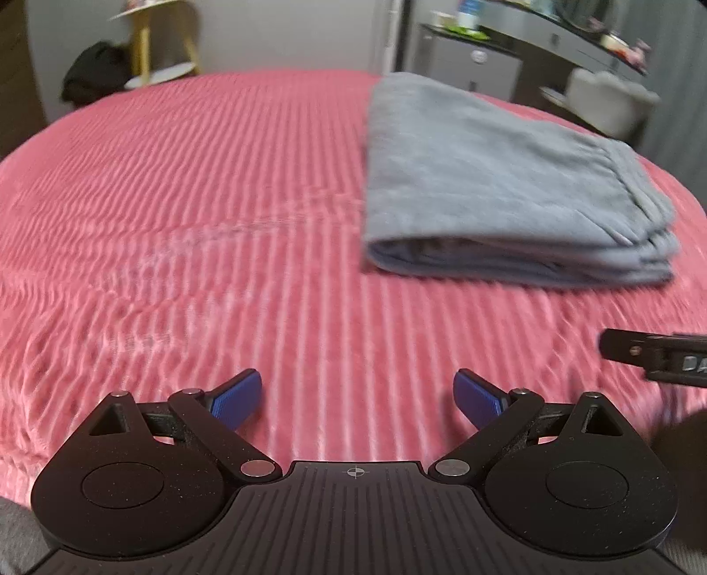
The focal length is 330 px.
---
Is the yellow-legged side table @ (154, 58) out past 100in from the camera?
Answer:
no
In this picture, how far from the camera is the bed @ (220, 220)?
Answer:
10.0in
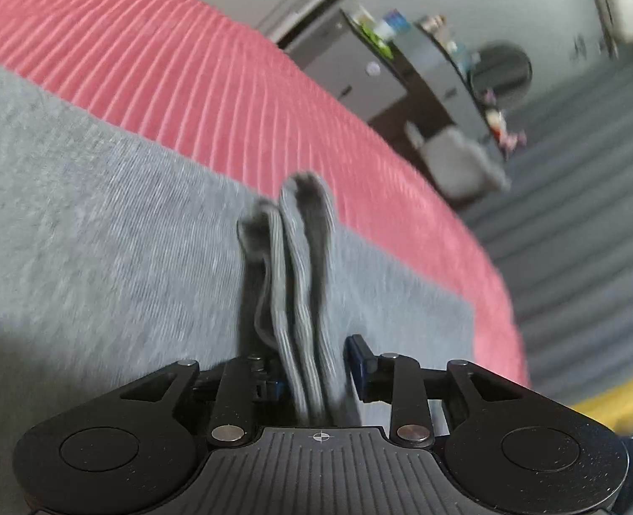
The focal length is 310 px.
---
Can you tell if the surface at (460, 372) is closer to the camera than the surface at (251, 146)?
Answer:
yes
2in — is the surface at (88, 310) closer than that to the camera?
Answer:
no
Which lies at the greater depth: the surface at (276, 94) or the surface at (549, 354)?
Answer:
the surface at (549, 354)
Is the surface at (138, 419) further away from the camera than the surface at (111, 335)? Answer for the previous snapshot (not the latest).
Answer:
no
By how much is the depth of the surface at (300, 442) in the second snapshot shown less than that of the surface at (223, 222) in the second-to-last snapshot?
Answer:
7.6in
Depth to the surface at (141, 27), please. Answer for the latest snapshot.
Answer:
6.3in
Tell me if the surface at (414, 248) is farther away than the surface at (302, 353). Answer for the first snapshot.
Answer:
yes
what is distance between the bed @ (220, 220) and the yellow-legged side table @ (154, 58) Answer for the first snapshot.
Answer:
78.0in
